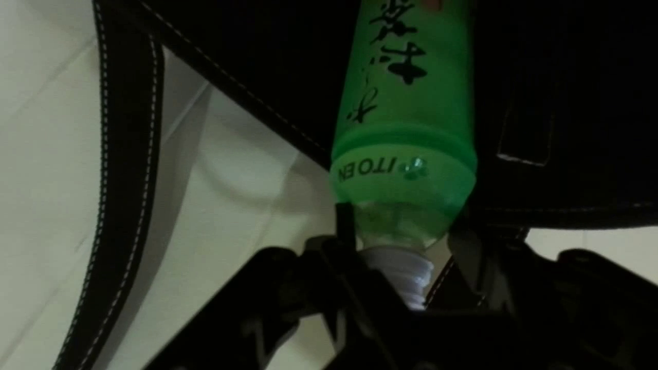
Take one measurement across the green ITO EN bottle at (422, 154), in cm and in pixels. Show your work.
Physical span ≈ 6.1 cm
Opposite edges: (332, 154), (475, 154)
Span in pixels = 475 - 332 = 143 px
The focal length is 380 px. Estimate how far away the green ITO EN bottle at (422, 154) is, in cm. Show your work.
Distance from the camera = focal length * physical span / span in pixels = 380 * 6.1 / 143 = 16.2 cm
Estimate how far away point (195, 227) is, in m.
0.225
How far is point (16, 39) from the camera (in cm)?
24.5
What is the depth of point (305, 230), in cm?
24.3
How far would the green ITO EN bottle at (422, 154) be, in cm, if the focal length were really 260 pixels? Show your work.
Distance from the camera = focal length * physical span / span in pixels = 260 * 6.1 / 143 = 11.1 cm
